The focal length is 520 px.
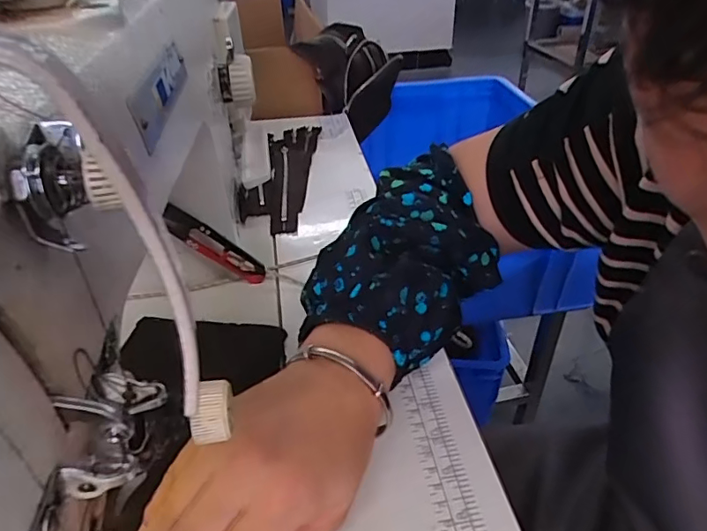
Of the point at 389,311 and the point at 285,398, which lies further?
the point at 389,311

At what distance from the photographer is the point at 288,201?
528 millimetres

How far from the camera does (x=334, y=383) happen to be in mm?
269

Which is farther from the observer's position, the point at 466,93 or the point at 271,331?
the point at 466,93

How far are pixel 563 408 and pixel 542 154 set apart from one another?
3.291 feet

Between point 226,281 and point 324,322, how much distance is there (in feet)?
0.51

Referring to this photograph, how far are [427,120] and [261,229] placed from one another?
639 millimetres

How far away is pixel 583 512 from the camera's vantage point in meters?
0.42

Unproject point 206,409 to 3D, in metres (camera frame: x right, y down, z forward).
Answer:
(-0.047, 0.047, 0.168)

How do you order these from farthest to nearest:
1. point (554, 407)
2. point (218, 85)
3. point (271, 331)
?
point (554, 407), point (218, 85), point (271, 331)

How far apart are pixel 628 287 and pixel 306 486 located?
0.782ft

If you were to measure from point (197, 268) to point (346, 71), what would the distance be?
1.327ft

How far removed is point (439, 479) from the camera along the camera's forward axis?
0.29 m

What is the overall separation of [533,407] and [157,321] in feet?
2.97

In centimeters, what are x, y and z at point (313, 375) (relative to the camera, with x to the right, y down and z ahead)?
(-2.1, 5.7, 27.0)

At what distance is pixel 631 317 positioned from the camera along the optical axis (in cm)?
31.1

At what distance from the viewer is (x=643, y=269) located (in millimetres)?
318

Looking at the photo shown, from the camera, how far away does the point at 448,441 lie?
0.31 m

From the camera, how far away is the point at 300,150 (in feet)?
2.04

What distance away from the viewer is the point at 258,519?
21.5 cm

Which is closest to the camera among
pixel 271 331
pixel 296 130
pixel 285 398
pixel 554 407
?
pixel 285 398

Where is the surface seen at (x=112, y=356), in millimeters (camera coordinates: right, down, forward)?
(-75, 28, 162)

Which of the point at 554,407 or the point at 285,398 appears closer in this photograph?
the point at 285,398
